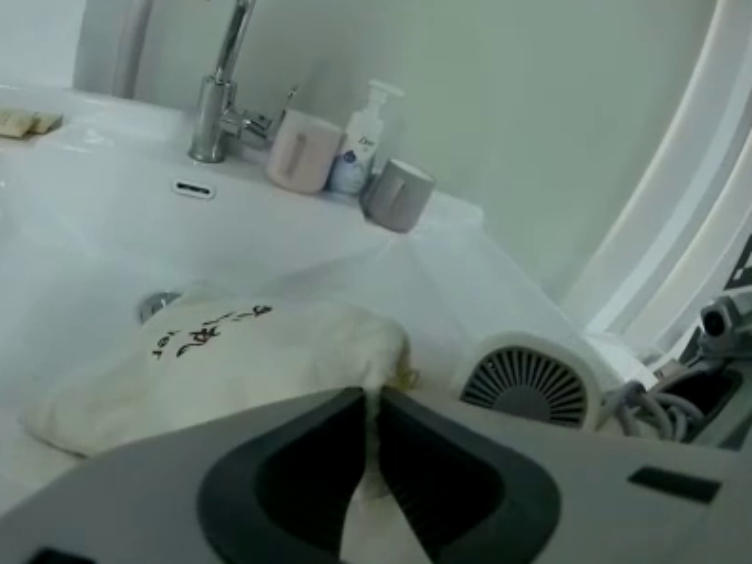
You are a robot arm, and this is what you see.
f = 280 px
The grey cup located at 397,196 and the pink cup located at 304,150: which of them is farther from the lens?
As for the grey cup located at 397,196 and the pink cup located at 304,150, the farther away is the grey cup.
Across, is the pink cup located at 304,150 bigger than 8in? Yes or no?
no
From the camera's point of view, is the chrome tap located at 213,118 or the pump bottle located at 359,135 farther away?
Of the pump bottle located at 359,135 and the chrome tap located at 213,118, the one sitting further away is the pump bottle.
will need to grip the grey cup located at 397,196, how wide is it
From the image, the width of the grey cup located at 397,196 is estimated at 3.6in.
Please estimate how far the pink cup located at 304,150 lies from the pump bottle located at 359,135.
A string stretched from the pink cup located at 304,150 to the pump bottle located at 359,135 would measure 3.4in.
